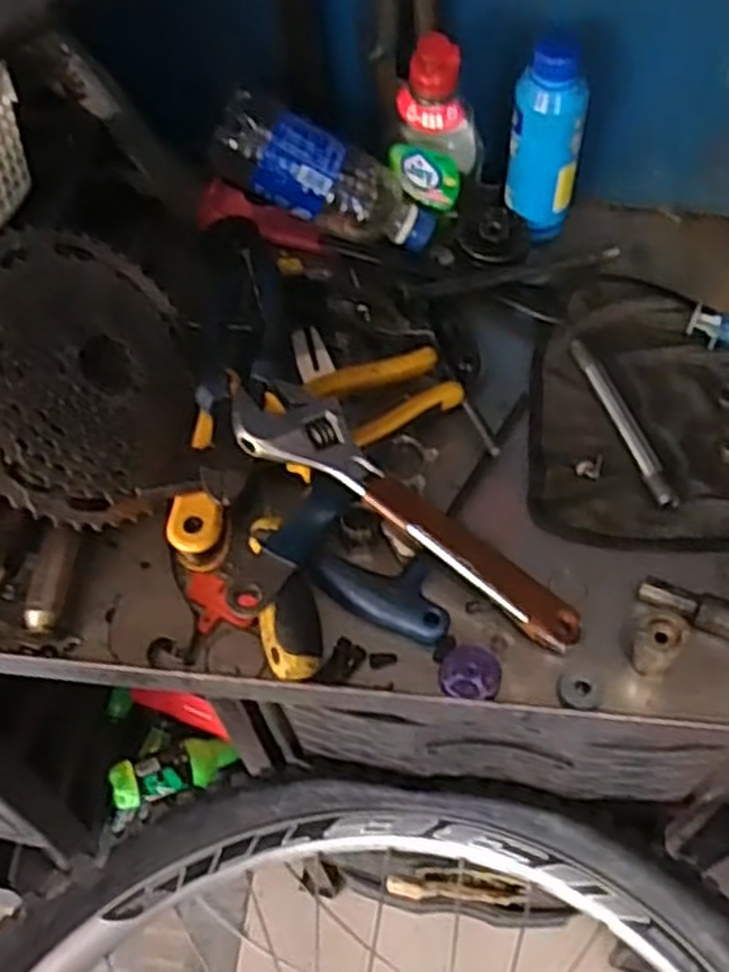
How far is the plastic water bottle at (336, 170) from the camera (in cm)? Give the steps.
Edge pixels: (217, 126), (433, 234)
Physical size ≈ 17.4 cm
Size in pixels = √((433 − 217)² + (234 − 126)²) = 241 px
Focal length ≈ 880 px
Depth = focal length × physical size / size in pixels = 880 × 17.4 / 241 = 63.5 cm
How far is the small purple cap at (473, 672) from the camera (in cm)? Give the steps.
Edge pixels: (438, 673), (502, 673)
Physical size ≈ 3.6 cm
Size in pixels = 502 − 438 = 64 px
Depth = focal length × physical size / size in pixels = 880 × 3.6 / 64 = 49.5 cm
